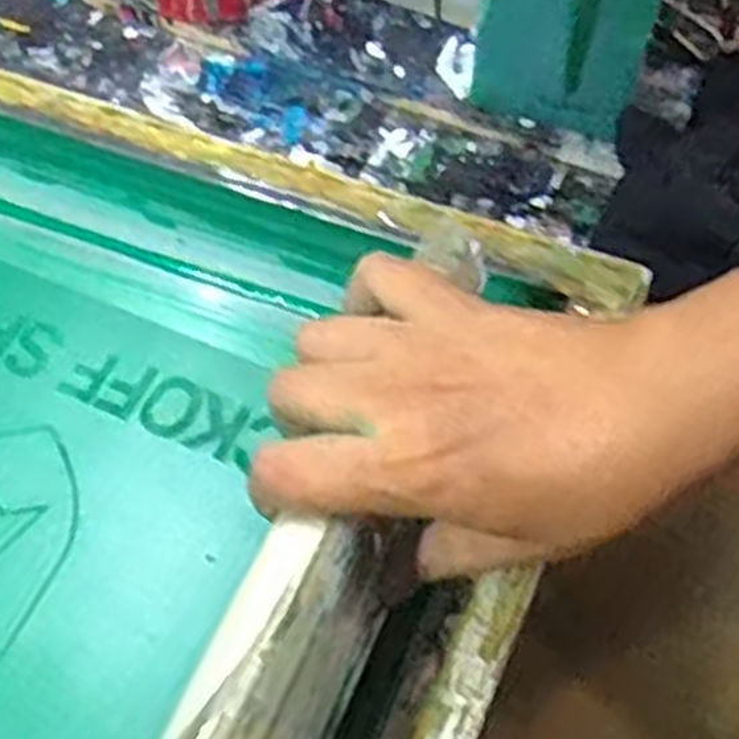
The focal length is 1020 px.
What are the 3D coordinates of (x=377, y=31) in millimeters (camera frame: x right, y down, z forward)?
(5, -215, 627)

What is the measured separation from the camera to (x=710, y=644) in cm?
68.7

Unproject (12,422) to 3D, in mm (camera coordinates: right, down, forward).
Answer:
(-173, 24, 500)

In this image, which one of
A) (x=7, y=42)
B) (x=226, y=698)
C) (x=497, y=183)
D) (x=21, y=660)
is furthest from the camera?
(x=7, y=42)

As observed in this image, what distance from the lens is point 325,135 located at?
2.002 feet

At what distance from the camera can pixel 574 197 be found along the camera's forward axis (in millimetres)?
581

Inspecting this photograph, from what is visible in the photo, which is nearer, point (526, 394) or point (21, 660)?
point (526, 394)

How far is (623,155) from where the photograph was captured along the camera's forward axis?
1.876 feet

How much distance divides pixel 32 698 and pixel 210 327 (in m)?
0.18

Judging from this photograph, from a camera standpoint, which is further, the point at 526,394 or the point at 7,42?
the point at 7,42

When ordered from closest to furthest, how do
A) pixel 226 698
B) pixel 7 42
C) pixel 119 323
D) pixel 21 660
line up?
pixel 226 698 < pixel 21 660 < pixel 119 323 < pixel 7 42

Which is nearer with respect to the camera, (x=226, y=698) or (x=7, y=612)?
(x=226, y=698)

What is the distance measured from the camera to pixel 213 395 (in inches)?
19.55

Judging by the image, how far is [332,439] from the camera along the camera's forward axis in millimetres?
331

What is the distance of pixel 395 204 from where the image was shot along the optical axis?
1.622 ft

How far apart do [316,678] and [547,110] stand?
1.146 feet

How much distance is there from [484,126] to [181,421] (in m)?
0.26

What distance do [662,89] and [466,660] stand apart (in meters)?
0.38

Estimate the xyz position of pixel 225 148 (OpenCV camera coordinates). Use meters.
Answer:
(-0.076, -0.116, 0.525)

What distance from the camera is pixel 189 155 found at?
0.52 metres

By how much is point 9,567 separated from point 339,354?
21.1 cm

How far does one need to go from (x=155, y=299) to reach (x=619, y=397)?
28.3 centimetres

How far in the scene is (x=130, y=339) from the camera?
0.52m
